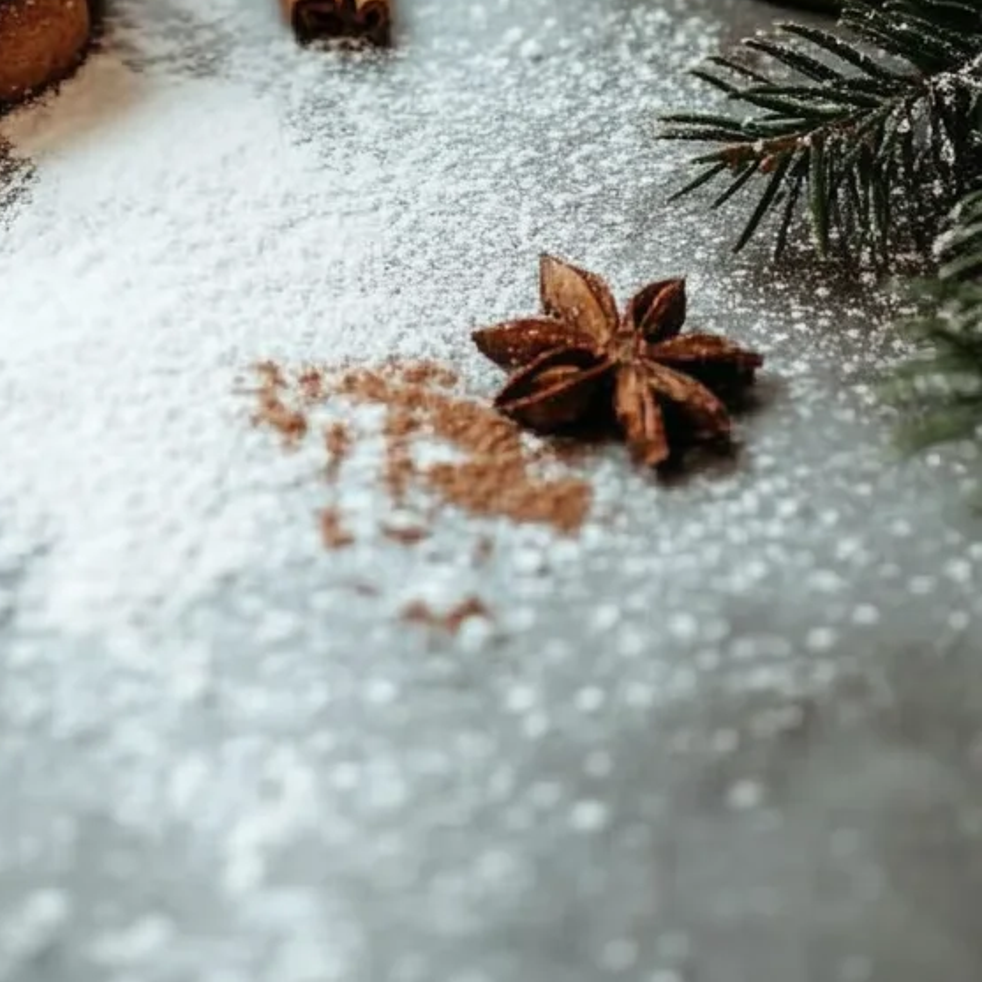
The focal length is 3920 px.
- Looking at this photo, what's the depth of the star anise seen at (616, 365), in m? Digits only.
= 0.492
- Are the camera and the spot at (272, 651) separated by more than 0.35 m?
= yep
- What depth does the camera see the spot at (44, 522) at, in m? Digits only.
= 0.486
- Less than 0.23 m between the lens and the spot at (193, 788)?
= nope
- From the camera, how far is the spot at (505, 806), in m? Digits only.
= 0.459
